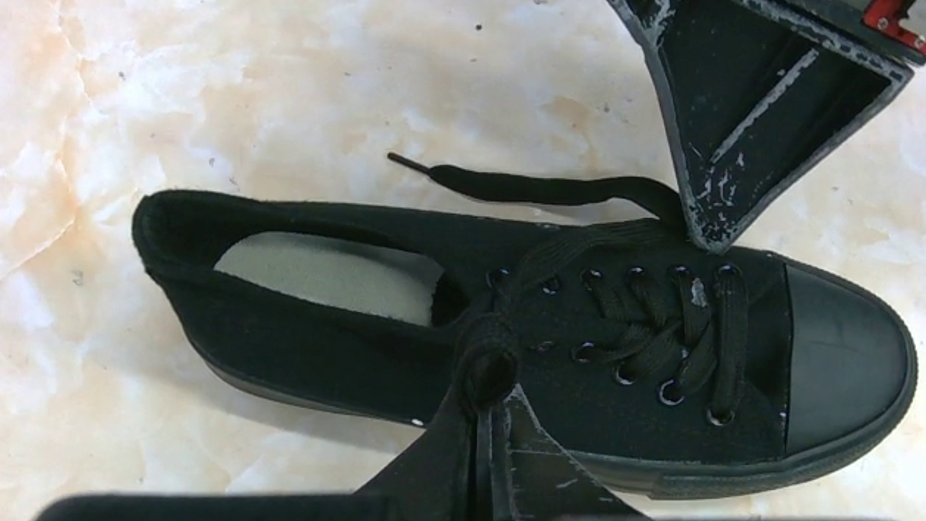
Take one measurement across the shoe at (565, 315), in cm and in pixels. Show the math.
Actual size ≈ 25.9 cm
Endpoints: (139, 206), (908, 404)
Apparent size = sqrt((908 - 139)^2 + (404 - 206)^2) = 794 px
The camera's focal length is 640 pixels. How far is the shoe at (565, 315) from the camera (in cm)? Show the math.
Distance from the camera = focal length * actual size / apparent size = 640 * 25.9 / 794 = 20.9 cm
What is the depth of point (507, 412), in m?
0.12
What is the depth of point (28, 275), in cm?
23.5
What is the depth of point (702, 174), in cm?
19.9
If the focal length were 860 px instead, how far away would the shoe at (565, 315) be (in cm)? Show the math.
Distance from the camera = focal length * actual size / apparent size = 860 * 25.9 / 794 = 28.1 cm
